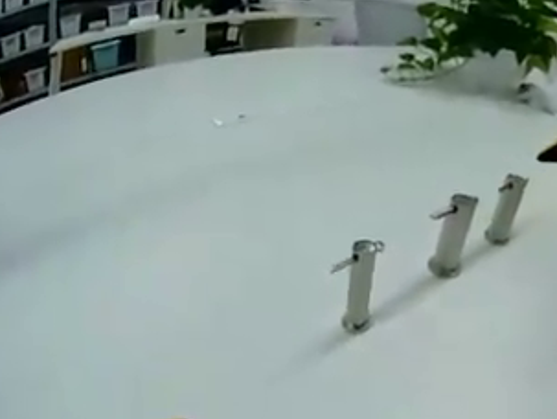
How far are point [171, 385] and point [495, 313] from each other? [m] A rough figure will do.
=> About 0.23 metres, straight-line.
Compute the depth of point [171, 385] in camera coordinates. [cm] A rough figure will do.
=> Roughly 21 centimetres.
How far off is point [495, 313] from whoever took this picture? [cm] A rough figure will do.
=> That's 24 centimetres.
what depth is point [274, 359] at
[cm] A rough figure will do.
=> It's 22 centimetres away.
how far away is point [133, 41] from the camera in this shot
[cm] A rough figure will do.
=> It's roughly 438 centimetres from the lens.
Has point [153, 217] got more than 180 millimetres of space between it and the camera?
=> Yes.
